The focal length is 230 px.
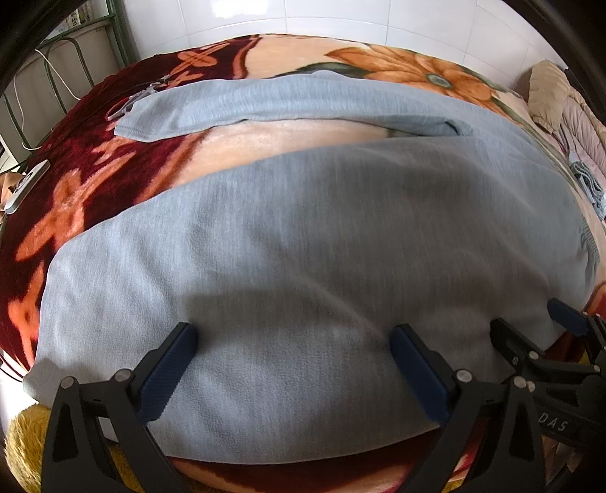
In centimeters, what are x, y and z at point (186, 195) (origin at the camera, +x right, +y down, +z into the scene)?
(-6.7, -3.8, 13.0)

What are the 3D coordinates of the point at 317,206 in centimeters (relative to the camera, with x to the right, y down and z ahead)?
(1.3, -2.9, 12.9)

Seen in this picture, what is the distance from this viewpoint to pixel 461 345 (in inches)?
3.64

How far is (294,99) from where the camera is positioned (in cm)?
18.5

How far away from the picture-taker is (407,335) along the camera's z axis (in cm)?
8.8

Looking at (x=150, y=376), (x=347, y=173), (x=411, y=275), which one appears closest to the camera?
(x=150, y=376)

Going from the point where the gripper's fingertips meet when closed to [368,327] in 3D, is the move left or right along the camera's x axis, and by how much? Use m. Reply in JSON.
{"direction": "right", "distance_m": 0.035}

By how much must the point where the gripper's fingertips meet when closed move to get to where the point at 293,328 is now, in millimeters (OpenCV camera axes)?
(0, -2, -25)

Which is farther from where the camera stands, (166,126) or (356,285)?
(166,126)

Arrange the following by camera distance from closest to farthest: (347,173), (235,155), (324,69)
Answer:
(347,173), (235,155), (324,69)

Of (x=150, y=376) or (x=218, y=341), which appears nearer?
(x=150, y=376)

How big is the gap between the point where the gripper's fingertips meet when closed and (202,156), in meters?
0.138

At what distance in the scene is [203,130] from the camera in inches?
7.40

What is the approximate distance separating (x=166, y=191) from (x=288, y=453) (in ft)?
0.537

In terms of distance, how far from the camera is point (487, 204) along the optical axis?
0.127 meters

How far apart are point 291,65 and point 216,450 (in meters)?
0.525

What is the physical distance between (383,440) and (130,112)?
0.373 metres

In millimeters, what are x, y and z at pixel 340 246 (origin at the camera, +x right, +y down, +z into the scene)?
(24, -6, 119)

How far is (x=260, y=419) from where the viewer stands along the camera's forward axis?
0.282 ft

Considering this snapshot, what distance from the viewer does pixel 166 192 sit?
132 mm

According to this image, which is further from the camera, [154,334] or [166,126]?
[166,126]

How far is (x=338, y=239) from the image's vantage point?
121mm

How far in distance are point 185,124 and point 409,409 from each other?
303 mm

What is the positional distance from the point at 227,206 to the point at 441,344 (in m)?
0.138

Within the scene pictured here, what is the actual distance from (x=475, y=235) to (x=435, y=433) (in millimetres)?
121

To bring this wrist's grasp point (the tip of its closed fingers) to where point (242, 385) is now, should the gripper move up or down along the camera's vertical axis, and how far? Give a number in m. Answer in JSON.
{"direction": "down", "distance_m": 0.023}

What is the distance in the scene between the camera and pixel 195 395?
0.296 ft
